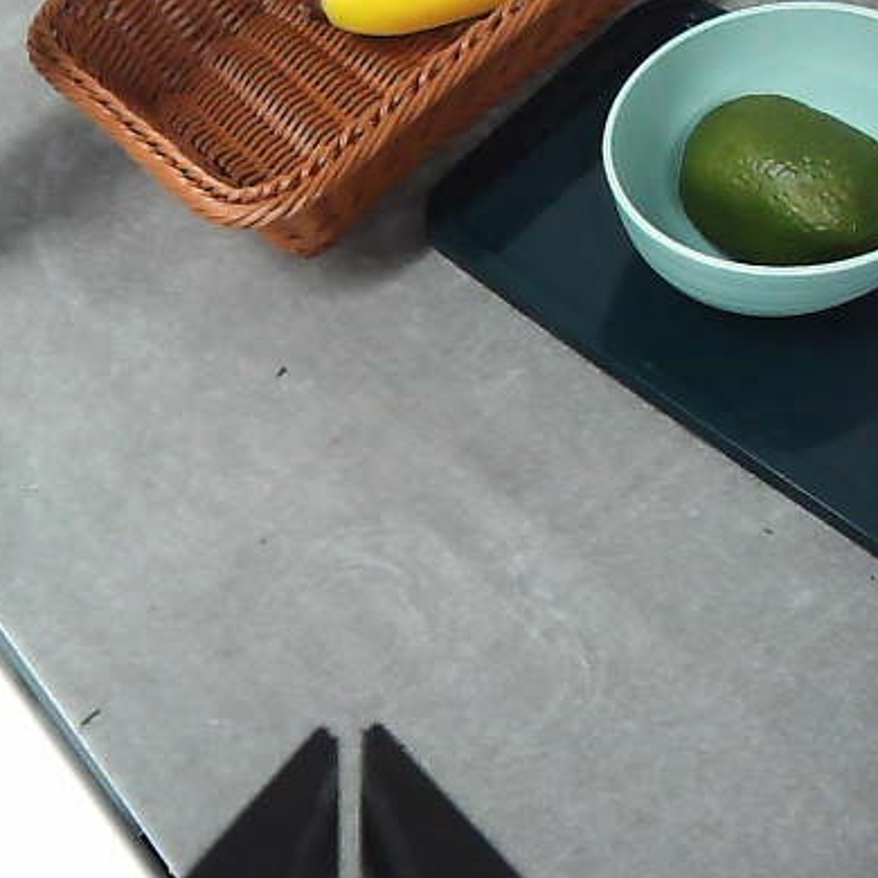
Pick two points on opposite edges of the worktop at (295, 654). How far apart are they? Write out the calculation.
Physical size ≈ 24.1 cm
Edges: (160, 847), (529, 323)
Size in pixels = √((529 − 160)² + (847 − 323)²) = 641 px
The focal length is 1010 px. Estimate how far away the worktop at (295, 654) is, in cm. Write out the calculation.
Depth = focal length × physical size / size in pixels = 1010 × 24.1 / 641 = 38.0 cm
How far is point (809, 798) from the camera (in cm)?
30.7
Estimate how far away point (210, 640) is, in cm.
37.8
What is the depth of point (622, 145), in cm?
36.4
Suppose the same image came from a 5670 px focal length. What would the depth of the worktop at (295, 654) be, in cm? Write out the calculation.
Depth = focal length × physical size / size in pixels = 5670 × 24.1 / 641 = 213.2 cm
